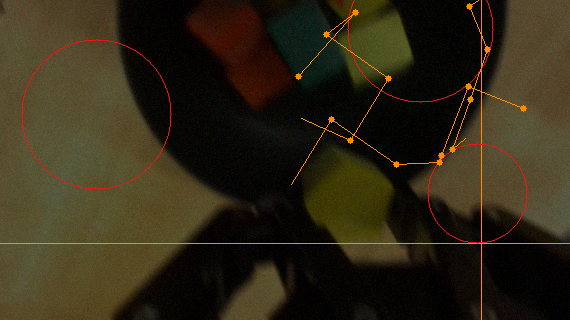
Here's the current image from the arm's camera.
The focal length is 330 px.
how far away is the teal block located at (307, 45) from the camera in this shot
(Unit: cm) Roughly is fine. 17 centimetres.
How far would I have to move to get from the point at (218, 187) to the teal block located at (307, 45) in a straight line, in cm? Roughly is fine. 9 centimetres.
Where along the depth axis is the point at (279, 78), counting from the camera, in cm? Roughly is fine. 19 centimetres.
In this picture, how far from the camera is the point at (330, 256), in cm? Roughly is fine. 9 centimetres.
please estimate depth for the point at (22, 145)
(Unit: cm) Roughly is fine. 23 centimetres.
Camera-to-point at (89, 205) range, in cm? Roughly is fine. 25 centimetres.
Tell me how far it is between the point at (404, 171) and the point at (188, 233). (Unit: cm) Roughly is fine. 17 centimetres.
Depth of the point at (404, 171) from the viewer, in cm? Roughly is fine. 19 centimetres.
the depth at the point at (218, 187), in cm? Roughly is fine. 18 centimetres.
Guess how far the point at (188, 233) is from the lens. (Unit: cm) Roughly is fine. 26 centimetres.
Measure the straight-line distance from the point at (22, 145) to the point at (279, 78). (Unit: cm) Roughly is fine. 19 centimetres.
